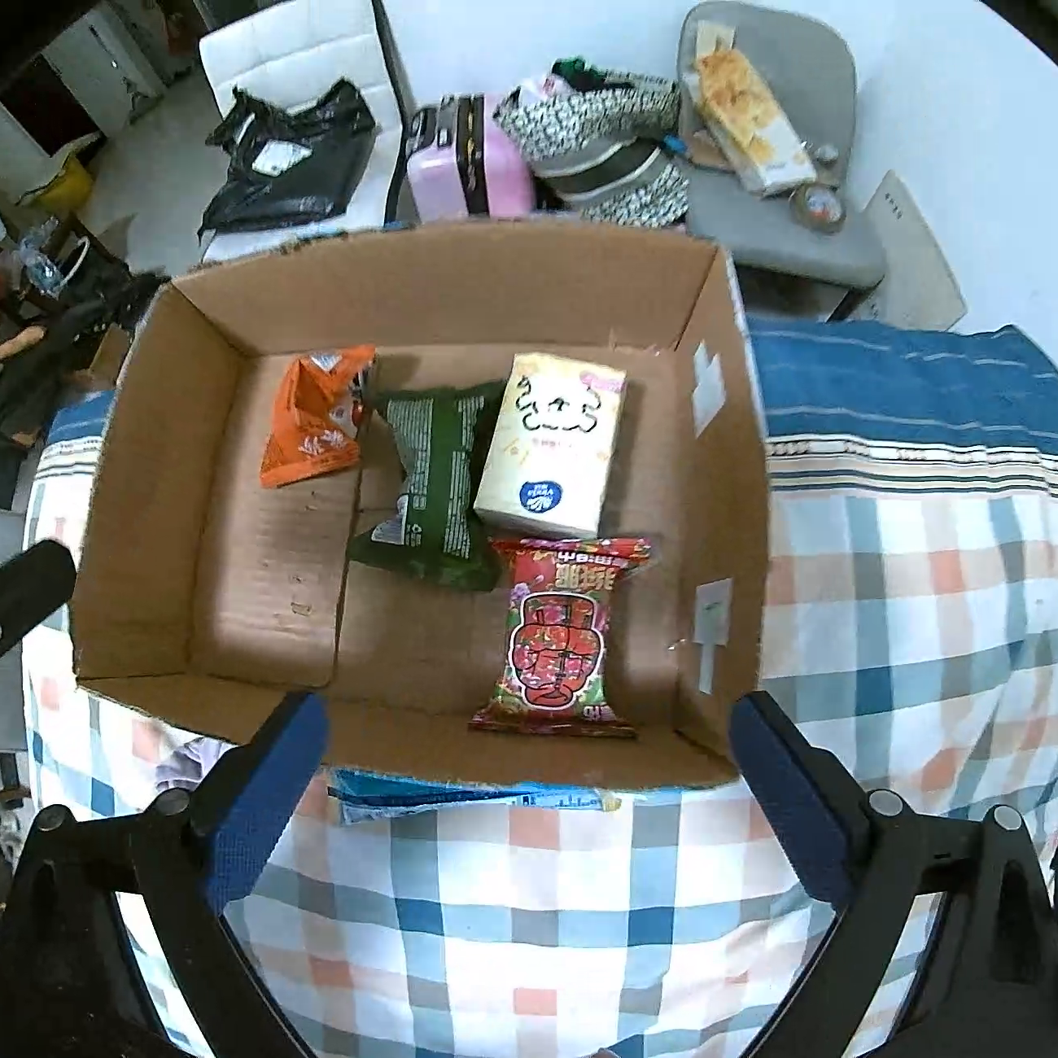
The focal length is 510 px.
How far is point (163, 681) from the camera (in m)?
0.241
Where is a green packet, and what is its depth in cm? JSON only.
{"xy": [442, 431], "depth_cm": 26.1}
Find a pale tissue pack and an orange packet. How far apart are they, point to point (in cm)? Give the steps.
Pale tissue pack: pixel (560, 413), depth ≈ 24.7 cm
Orange packet: pixel (316, 405), depth ≈ 27.1 cm
Offset in the image plane ≈ 14.2 cm
Depth offset = 27.1 - 24.7 = 2.4 cm
Distance = √(offset in the image plane² + depth offset²) = √(14.2² + 2.4²) = 14.4 cm
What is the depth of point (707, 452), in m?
0.241
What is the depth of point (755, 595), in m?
0.179
